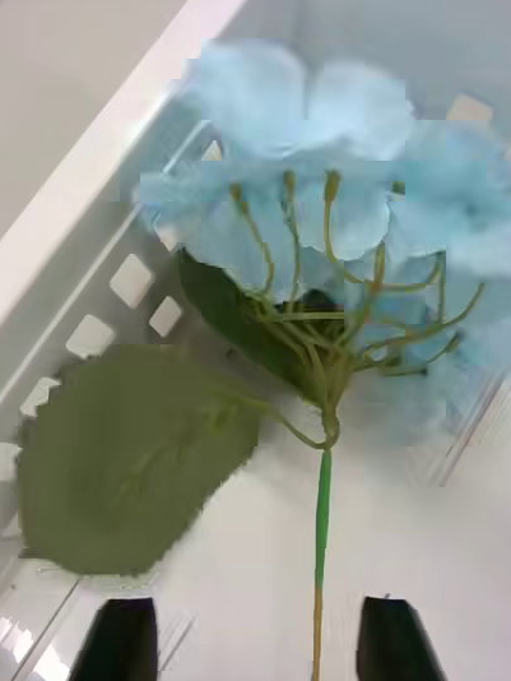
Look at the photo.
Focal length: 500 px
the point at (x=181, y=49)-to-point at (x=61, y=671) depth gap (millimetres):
54
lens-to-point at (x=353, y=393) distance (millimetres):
226
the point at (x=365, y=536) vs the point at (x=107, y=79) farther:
point at (x=107, y=79)
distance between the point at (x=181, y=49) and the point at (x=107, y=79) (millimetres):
153
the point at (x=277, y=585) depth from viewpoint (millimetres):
208
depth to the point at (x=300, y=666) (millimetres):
199
